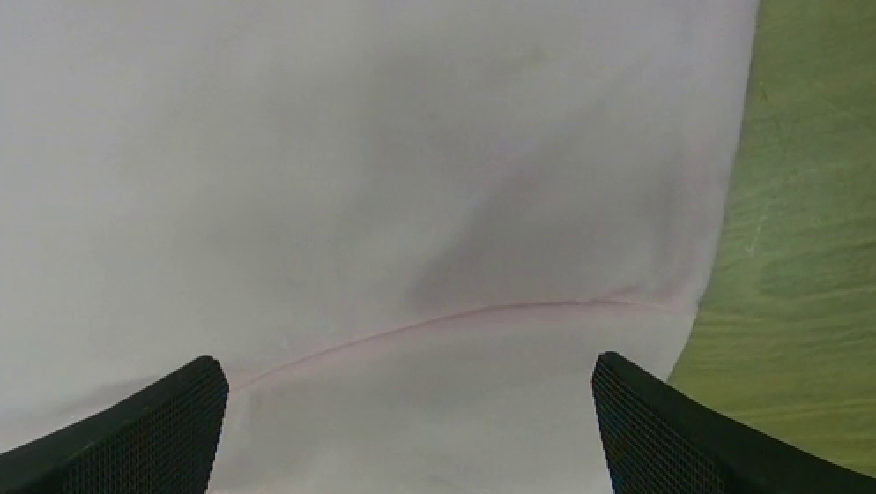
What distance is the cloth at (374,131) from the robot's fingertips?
roughly 0.088 m

